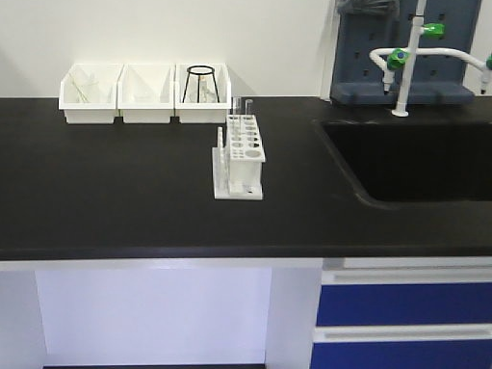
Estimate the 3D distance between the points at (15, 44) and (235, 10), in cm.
68.3
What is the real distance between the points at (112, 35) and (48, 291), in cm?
78.8
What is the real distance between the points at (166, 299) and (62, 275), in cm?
31.1
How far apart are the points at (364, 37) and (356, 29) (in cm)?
3.6
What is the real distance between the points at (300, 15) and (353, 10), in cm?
15.6
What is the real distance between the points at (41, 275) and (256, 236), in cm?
76.6
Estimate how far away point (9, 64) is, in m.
1.489
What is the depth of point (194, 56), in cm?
147.1
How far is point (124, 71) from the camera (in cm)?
145.4
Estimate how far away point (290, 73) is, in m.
1.492
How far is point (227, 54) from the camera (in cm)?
146.8
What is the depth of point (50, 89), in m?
1.511
